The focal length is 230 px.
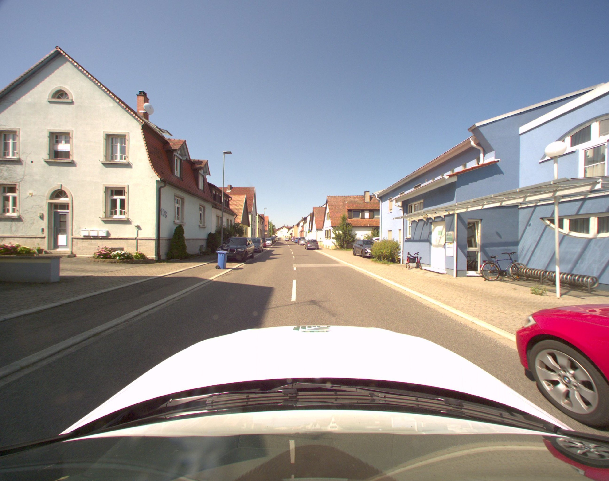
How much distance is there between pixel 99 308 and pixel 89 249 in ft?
34.2

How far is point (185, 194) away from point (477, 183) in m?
16.9

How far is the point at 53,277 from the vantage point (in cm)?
702

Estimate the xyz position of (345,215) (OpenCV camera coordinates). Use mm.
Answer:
(4782, -3042, 30065)

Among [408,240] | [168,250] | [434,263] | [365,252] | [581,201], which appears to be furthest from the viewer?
[365,252]

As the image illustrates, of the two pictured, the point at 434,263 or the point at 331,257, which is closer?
the point at 434,263

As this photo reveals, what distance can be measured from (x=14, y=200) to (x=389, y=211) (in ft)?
85.6

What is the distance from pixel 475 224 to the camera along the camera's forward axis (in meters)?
9.06

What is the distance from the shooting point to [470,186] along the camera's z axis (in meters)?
8.89

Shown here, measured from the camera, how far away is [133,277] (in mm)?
8368

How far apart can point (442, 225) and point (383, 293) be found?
568 cm

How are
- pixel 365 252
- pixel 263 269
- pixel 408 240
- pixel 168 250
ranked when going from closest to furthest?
1. pixel 263 269
2. pixel 408 240
3. pixel 168 250
4. pixel 365 252

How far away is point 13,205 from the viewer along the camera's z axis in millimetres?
12412

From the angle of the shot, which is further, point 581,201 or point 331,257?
point 331,257

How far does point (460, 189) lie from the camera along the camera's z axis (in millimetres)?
8897

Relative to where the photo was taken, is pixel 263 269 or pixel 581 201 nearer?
pixel 581 201

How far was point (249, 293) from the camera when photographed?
6.68 meters

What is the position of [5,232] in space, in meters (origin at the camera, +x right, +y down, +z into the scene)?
(-16.23, -0.35, 12.18)

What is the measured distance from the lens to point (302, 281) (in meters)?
8.51

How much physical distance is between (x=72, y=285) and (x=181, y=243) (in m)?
7.25

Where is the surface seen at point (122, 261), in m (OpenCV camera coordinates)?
(-9.22, 1.06, 11.27)

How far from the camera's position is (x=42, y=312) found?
467 centimetres

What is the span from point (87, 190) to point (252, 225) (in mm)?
32522
